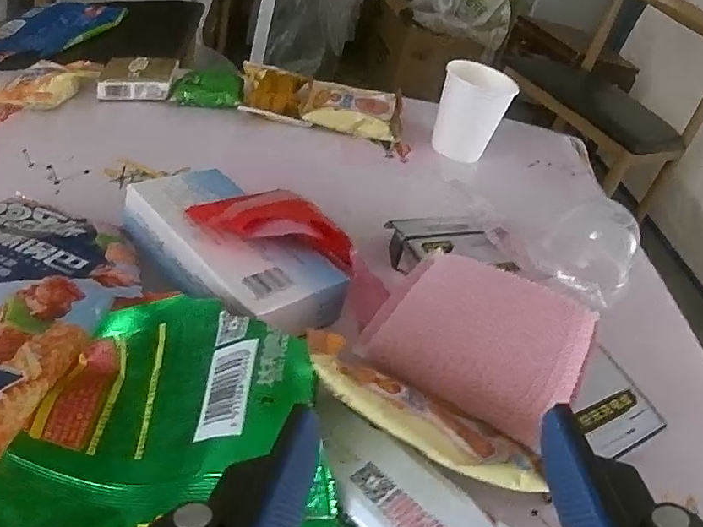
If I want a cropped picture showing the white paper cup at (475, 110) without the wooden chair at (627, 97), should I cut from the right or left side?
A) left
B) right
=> B
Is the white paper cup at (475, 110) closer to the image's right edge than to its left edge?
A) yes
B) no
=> A
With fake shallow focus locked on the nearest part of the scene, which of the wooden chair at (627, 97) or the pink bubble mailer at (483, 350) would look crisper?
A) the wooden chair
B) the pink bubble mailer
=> B
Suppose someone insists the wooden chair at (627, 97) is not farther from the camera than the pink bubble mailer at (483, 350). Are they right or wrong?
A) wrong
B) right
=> A
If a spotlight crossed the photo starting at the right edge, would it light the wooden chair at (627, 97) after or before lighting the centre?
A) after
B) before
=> B
